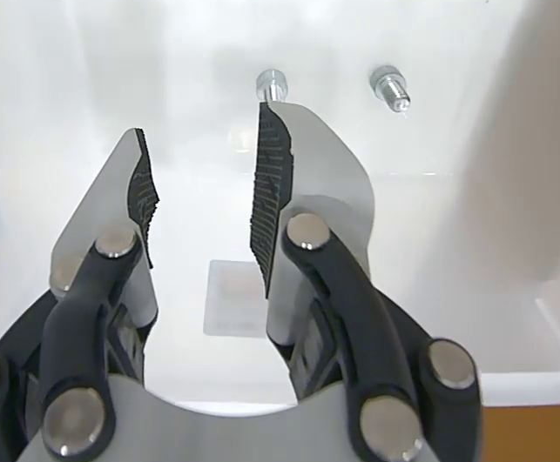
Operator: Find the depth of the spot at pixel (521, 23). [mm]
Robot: I'd say 152 millimeters.
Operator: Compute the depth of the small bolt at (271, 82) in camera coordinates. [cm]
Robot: Its depth is about 16.2 centimeters.
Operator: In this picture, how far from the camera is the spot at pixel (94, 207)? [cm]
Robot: The camera is 9.5 centimeters from the spot at pixel (94, 207).
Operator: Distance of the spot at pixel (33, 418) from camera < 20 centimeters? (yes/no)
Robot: yes
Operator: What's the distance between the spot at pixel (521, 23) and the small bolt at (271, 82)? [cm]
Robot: approx 9.9 centimeters
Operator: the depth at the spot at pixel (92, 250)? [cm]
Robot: About 8.6 centimeters.
